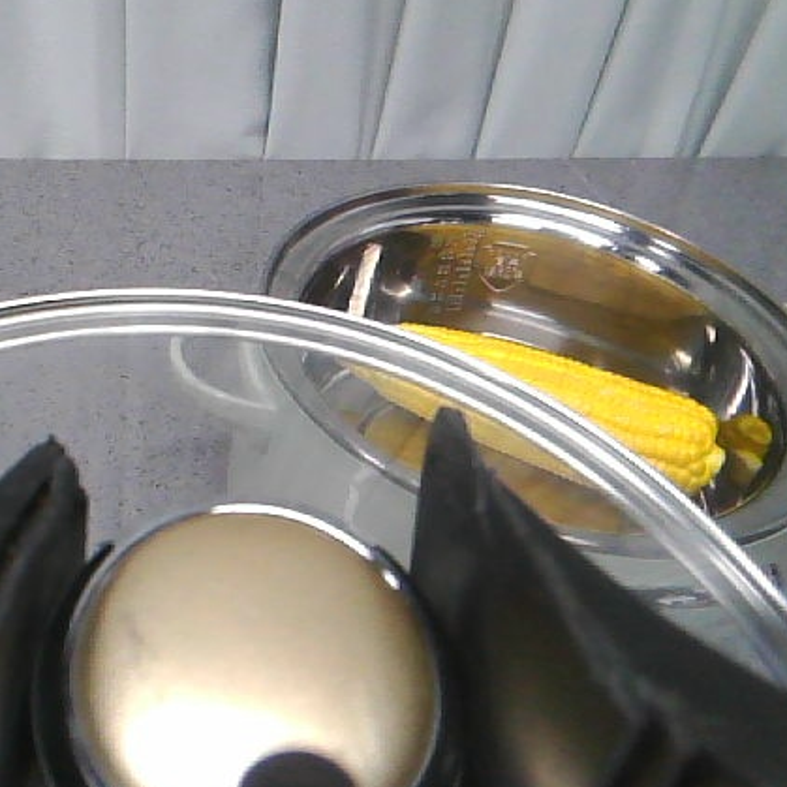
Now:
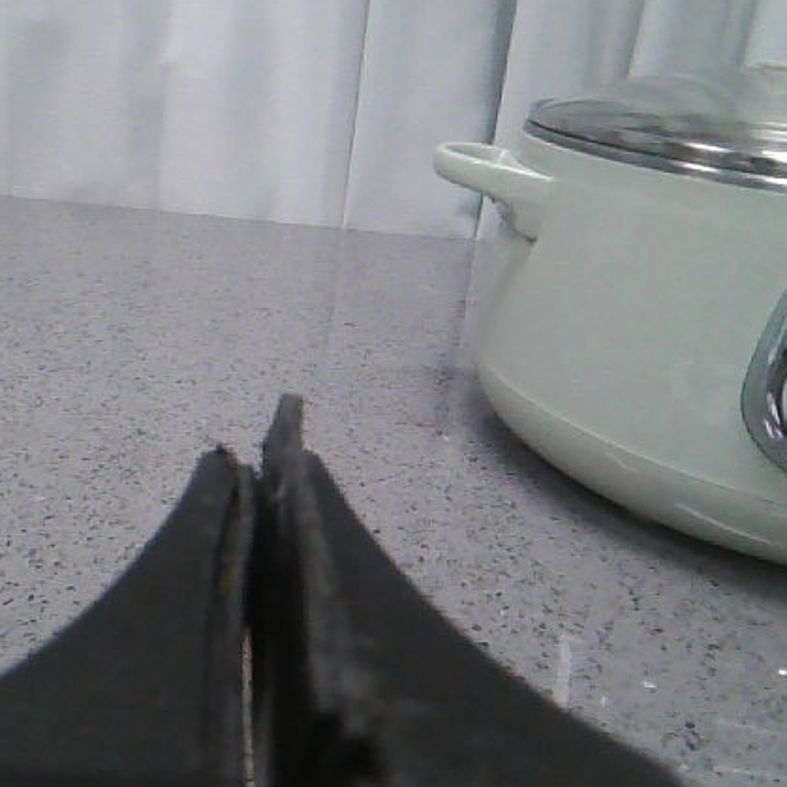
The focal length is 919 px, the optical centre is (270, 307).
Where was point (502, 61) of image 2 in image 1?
out of view
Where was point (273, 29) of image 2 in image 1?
out of view
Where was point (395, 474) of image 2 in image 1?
hidden
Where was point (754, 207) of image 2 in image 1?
hidden
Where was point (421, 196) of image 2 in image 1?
[204, 121]
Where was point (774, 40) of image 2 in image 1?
out of view
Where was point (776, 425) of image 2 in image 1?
hidden
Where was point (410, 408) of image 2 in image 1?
hidden
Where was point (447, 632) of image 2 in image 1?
on the gripper
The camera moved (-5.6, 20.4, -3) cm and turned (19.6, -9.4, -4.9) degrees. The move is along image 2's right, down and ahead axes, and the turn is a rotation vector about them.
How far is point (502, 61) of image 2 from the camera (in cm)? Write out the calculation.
Same point in image 1: out of view, so can't triangulate
Depth by eye ~ 74.7 cm
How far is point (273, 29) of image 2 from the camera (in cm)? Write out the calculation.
Same point in image 1: out of view, so can't triangulate
Depth by eye ~ 73.8 cm
